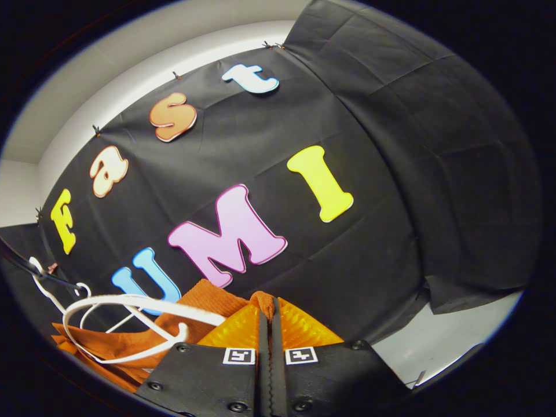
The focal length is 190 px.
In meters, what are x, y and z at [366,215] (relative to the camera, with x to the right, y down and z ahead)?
(0.350, 0.028, 0.675)

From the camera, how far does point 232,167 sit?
1.983 ft

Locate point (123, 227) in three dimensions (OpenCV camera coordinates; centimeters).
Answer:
(-58.7, 7.7, 52.0)

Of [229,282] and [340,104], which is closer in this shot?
[229,282]

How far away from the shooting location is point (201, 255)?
562mm

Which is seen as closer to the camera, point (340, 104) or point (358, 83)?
point (358, 83)

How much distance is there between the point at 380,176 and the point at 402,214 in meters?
0.229

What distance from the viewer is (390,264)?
696mm

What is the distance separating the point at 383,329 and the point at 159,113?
1661mm

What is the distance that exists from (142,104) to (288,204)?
0.863 meters

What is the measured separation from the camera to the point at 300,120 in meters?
0.660

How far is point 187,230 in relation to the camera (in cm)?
56.2

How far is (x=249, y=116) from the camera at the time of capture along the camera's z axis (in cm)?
62.8

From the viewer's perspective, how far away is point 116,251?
1.654ft

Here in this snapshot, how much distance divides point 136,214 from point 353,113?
101.9cm

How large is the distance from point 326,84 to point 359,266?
0.964 meters

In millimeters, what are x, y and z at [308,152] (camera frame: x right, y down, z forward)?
(116, -236, 651)

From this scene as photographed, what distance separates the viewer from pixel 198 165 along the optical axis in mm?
586

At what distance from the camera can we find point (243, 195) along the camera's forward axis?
60.2 cm

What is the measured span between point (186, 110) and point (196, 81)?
0.222 meters
